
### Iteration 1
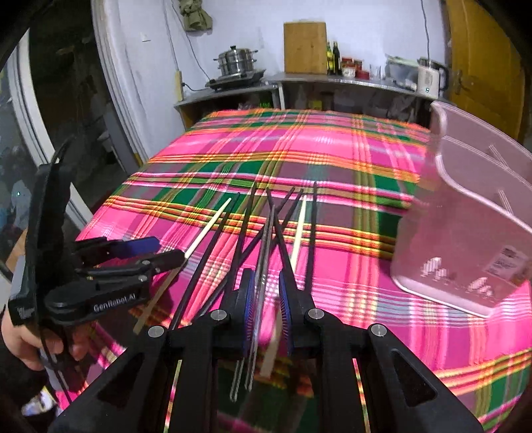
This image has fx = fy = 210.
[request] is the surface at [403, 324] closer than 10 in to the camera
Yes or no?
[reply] yes

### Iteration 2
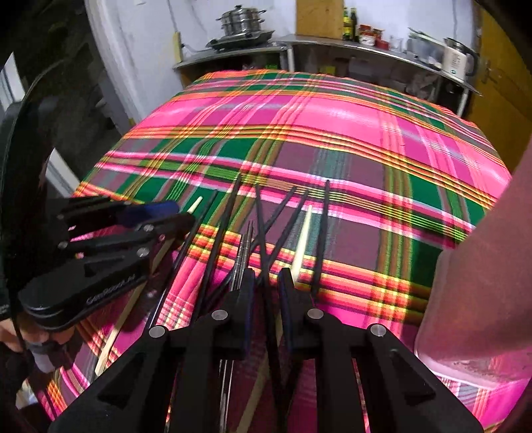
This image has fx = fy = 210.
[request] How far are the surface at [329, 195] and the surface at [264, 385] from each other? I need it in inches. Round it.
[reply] about 6 in
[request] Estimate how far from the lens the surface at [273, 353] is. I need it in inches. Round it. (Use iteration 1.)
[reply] about 5 in
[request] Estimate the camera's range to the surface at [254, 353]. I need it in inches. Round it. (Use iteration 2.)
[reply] about 4 in
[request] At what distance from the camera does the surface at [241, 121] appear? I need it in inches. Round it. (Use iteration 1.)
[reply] about 20 in
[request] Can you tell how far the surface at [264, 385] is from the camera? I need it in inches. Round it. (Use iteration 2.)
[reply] about 4 in
